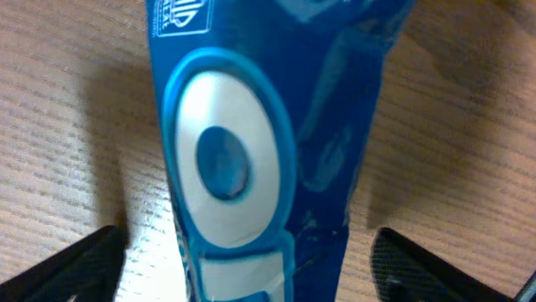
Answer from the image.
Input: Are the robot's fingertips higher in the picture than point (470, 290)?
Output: Yes
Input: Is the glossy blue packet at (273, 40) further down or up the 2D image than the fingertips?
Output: Up
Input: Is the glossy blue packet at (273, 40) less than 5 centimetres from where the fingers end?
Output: No
